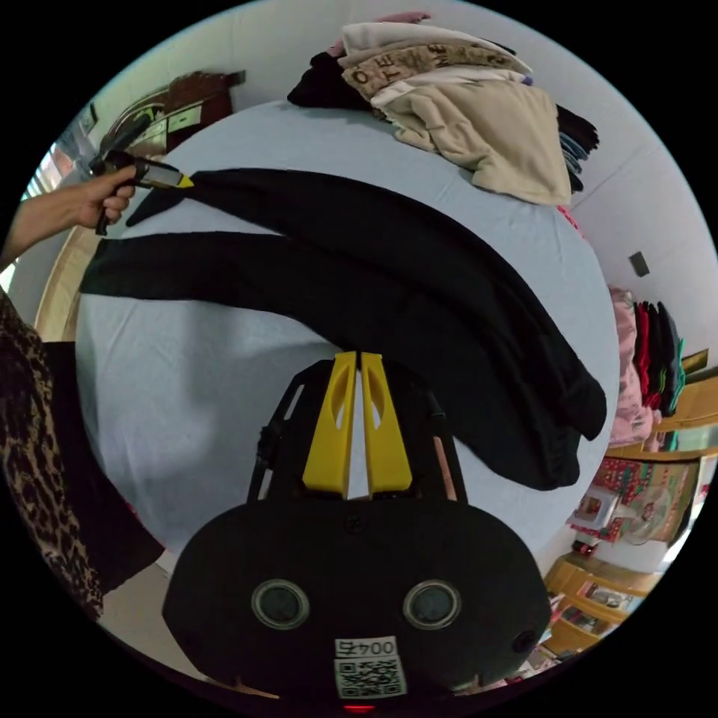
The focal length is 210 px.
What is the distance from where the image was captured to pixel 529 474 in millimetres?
209
